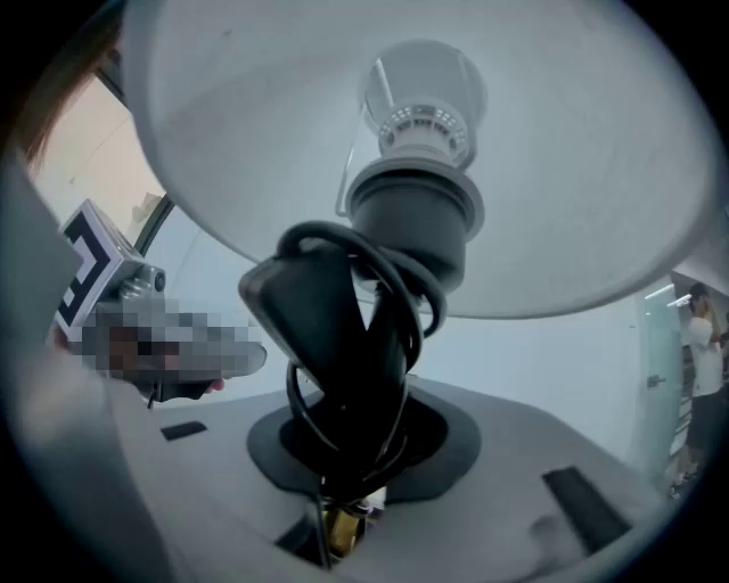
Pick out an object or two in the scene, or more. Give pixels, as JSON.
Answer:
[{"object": "black cord", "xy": [401, 294]}, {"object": "clear bulb", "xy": [425, 96]}, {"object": "lamp", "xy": [410, 215]}]

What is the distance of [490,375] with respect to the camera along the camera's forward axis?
727 mm
